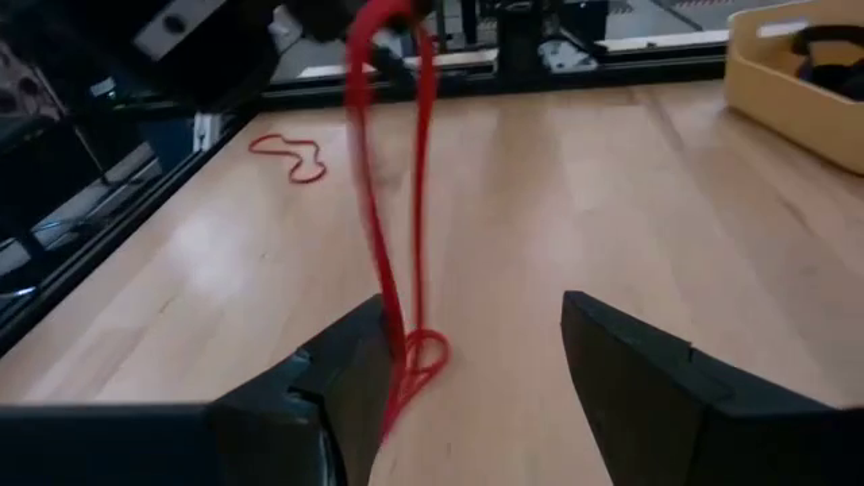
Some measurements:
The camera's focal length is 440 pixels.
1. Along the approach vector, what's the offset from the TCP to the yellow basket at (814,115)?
0.250 metres
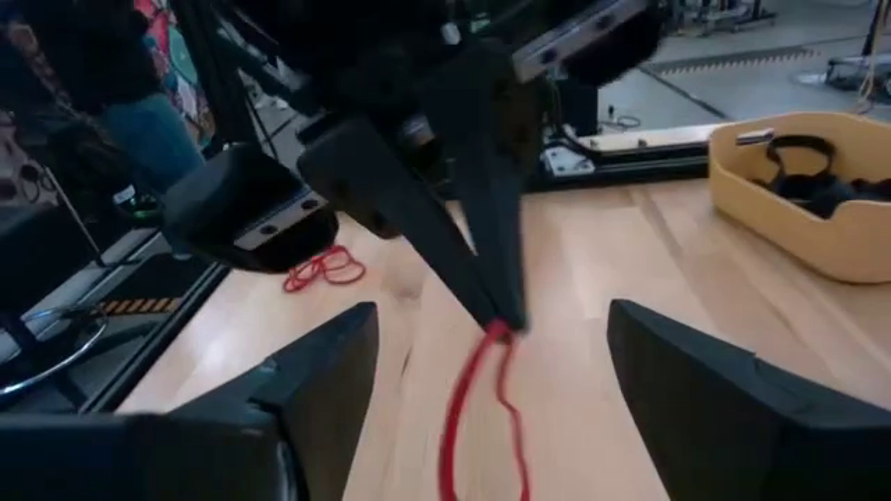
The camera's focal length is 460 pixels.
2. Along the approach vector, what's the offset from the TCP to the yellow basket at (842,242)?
0.230 metres
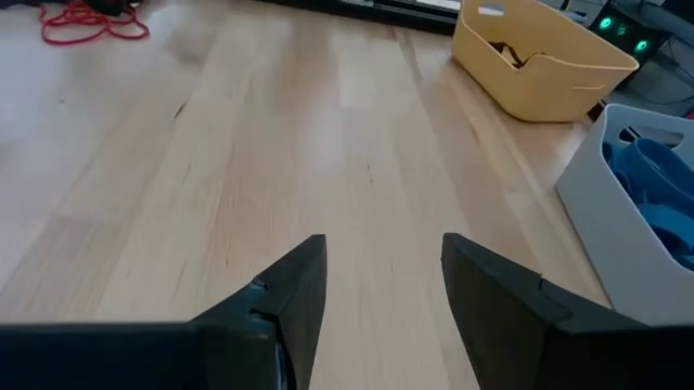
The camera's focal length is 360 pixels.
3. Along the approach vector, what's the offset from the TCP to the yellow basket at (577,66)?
0.280 metres
